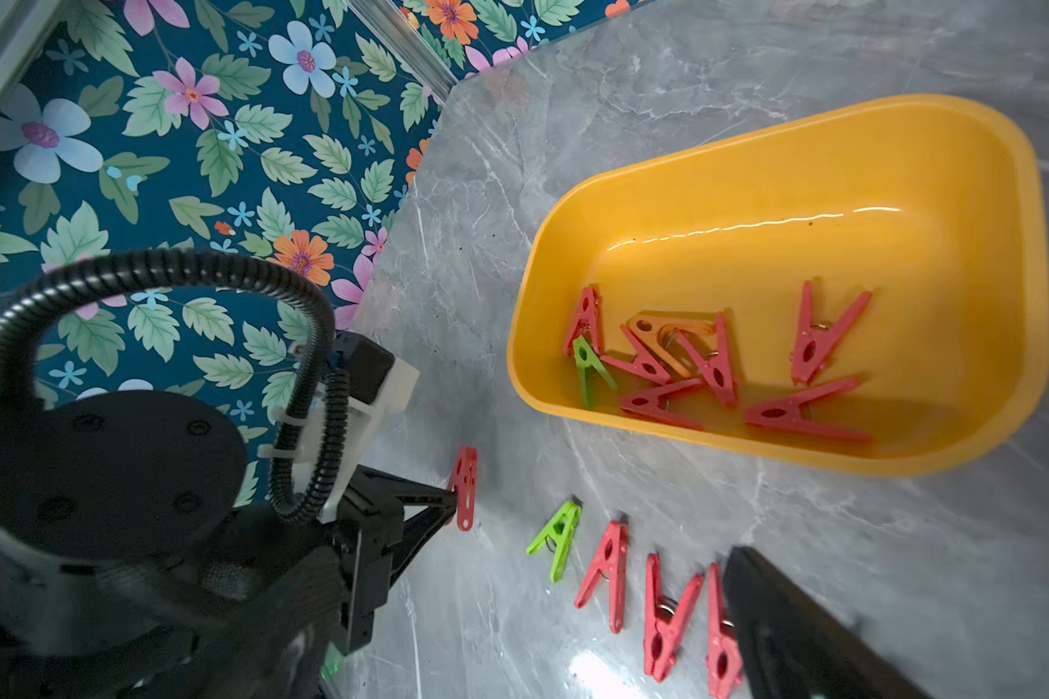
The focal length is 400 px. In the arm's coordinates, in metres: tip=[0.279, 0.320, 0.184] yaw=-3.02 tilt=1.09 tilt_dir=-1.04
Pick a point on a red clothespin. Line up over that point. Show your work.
Red clothespin: at (464, 485)
Where the gripper would land: (718, 572)
Gap right in the image ≈ -0.148 m
Gap up in the image ≈ 0.050 m
Image right, in the arm's axes = (cos(yaw), sin(yaw)) = (cos(-3.02), sin(-3.02)) = (-0.993, -0.121)
Image up, in the arm's axes = (-sin(yaw), cos(yaw)) = (0.121, -0.993)
Move = gap right × image right + gap up × image up = -0.148 × (-0.993, -0.121) + 0.050 × (0.121, -0.993) = (0.153, -0.032) m
New position = tip + move = (0.279, 0.320) + (0.153, -0.032) = (0.432, 0.288) m
Distance to move = √(0.153² + (-0.032)²) = 0.156 m
Lined up before moving (within 0.02 m)? 0.156 ≥ 0.02, so no
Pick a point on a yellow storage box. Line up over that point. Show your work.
Yellow storage box: at (796, 130)
Where the gripper would land: (718, 572)
Gap right in the image ≈ 0.097 m
Gap up in the image ≈ 0.193 m
Image right, in the arm's axes = (cos(yaw), sin(yaw)) = (cos(-3.02), sin(-3.02)) = (-0.993, -0.121)
Image up, in the arm's axes = (-sin(yaw), cos(yaw)) = (0.121, -0.993)
Move = gap right × image right + gap up × image up = 0.097 × (-0.993, -0.121) + 0.193 × (0.121, -0.993) = (-0.073, -0.203) m
New position = tip + move = (0.279, 0.320) + (-0.073, -0.203) = (0.206, 0.117) m
Distance to move = √((-0.073)² + (-0.203)²) = 0.216 m
Lined up before moving (within 0.02 m)? 0.216 ≥ 0.02, so no
